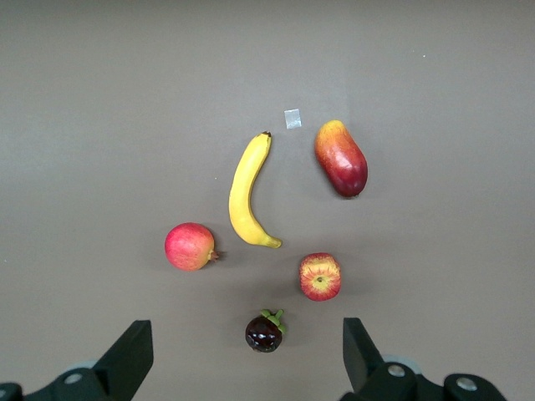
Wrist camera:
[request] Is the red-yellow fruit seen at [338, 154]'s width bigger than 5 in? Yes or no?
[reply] No
